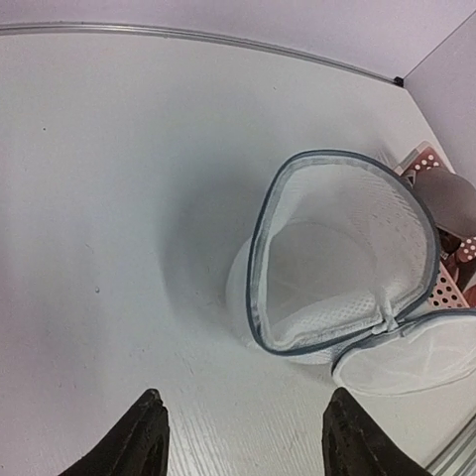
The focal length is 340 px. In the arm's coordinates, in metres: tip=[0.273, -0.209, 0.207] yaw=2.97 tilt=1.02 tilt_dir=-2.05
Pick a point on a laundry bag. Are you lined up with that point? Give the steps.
Laundry bag: at (339, 258)
Where the gripper would land if lowered straight down: (142, 399)
Offset right in the picture ≈ 0.211 m
Offset up in the picture ≈ 0.166 m
Picture right, in the arm's axes = (cos(yaw), sin(yaw)) = (cos(2.97), sin(2.97)) = (-0.985, 0.171)
Picture up, in the arm's axes = (-sin(yaw), cos(yaw)) = (-0.171, -0.985)
Move = offset right × picture right + offset up × picture up = 0.211 × (-0.985, 0.171) + 0.166 × (-0.171, -0.985) = (-0.236, -0.127) m
New position = tip + move = (0.273, -0.209) + (-0.236, -0.127) = (0.037, -0.336) m
Length of the move = √((-0.236)² + (-0.127)²) = 0.268 m
Lined up (within 0.02 m)? 0.268 ≥ 0.02, so no
